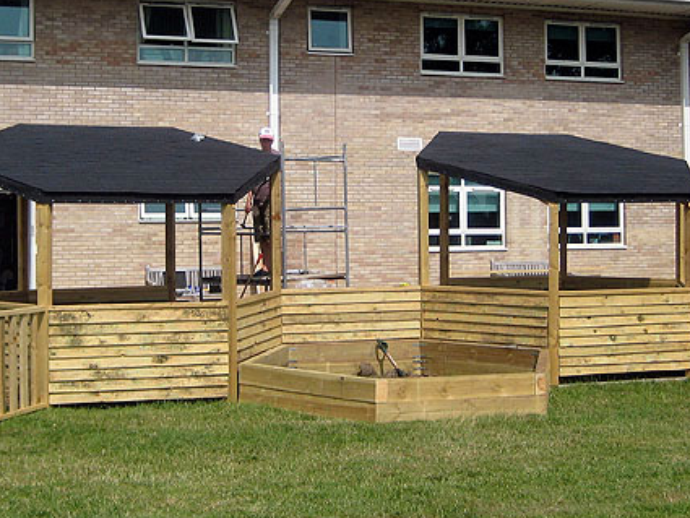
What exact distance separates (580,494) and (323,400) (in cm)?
334

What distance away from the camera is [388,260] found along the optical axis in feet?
64.0

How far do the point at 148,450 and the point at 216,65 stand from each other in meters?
11.1

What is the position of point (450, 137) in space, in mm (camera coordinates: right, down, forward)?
(1360, -1570, 14558)

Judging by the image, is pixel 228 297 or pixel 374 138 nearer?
pixel 228 297

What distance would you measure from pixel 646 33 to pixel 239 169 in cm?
1211

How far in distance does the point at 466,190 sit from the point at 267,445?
1190cm

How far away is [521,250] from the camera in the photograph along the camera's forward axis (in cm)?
2022

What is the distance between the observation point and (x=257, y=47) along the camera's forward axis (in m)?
19.0

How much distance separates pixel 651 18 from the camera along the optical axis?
21.1m

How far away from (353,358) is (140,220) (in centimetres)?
706

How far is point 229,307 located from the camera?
1093 cm

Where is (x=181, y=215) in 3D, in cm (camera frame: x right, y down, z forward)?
(-268, -72, 1866)

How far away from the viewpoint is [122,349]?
34.8 feet

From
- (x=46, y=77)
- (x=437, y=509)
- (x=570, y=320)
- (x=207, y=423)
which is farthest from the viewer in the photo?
(x=46, y=77)

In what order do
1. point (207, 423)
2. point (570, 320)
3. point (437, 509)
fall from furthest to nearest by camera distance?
point (570, 320)
point (207, 423)
point (437, 509)

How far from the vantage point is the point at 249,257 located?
1857 cm

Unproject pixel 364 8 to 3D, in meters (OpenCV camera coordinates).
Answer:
(0.34, -4.33, 19.56)

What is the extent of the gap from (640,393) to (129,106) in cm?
1033

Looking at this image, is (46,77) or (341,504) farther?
(46,77)

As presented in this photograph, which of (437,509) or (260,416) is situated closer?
(437,509)

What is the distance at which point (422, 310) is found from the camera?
12824 mm

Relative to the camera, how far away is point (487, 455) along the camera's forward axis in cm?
837
